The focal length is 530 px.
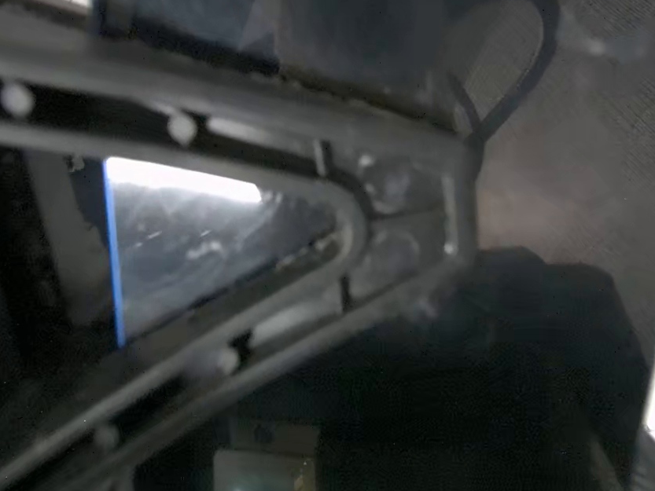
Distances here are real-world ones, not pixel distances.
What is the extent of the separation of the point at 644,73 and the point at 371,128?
0.030 meters

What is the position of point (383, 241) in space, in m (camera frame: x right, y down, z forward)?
(0.006, -0.001, 0.061)

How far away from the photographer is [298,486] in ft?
0.276

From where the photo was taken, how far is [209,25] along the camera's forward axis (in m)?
0.057

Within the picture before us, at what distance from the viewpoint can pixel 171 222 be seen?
0.063m

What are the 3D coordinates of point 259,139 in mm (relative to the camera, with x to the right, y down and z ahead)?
(-7, -11, 56)

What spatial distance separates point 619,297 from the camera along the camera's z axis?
2.52 inches

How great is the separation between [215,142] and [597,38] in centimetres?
4.2

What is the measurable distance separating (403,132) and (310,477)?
0.052 metres

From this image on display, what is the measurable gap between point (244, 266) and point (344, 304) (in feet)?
0.041

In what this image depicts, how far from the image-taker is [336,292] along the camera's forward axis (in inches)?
2.49

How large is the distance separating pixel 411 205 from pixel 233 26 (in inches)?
1.08

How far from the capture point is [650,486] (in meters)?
0.080

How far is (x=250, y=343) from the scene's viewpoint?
0.065m

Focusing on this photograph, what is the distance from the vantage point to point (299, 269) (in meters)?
0.062

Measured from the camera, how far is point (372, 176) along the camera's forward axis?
58 mm

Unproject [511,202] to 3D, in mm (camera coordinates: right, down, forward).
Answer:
(22, -5, 61)
